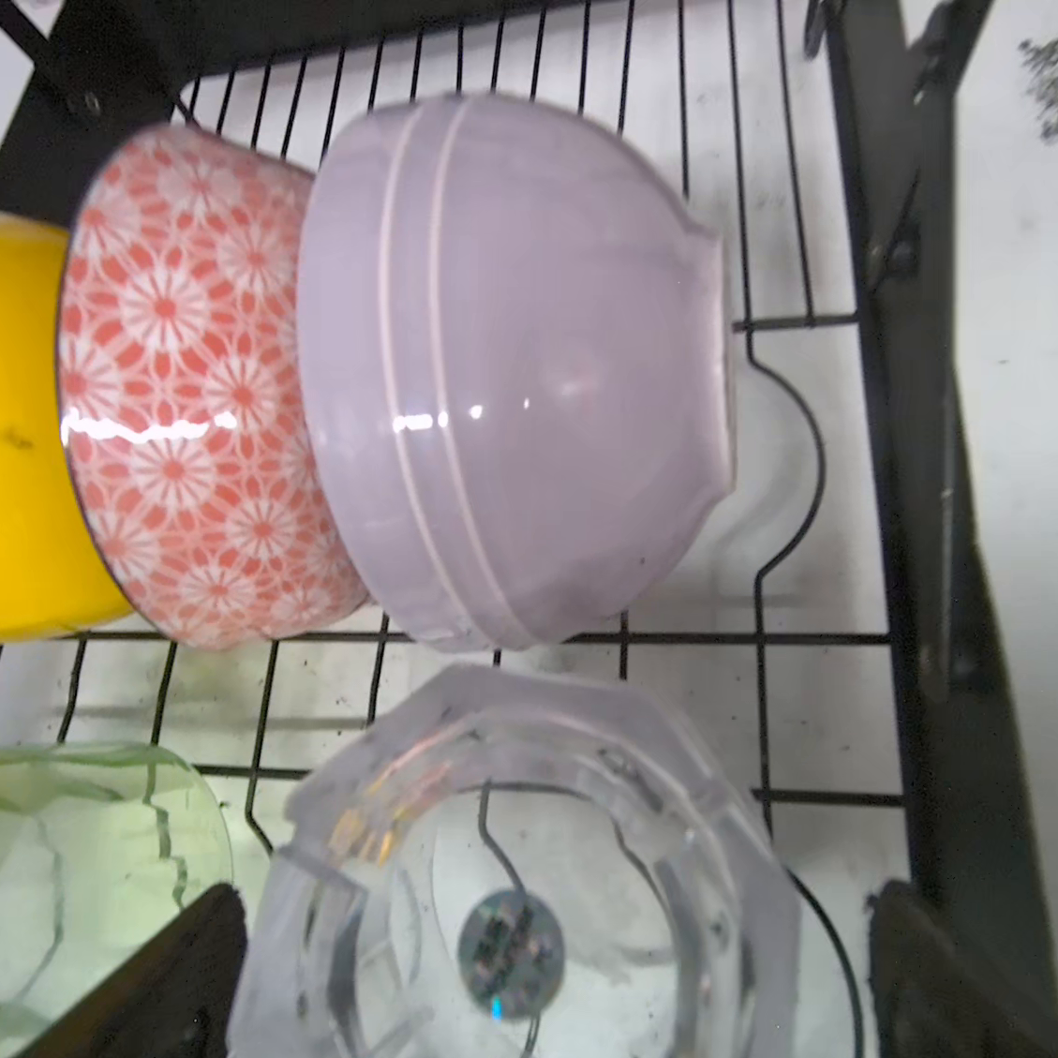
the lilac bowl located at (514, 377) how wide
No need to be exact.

Around 7cm.

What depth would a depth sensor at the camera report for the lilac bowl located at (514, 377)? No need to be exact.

Around 10cm.

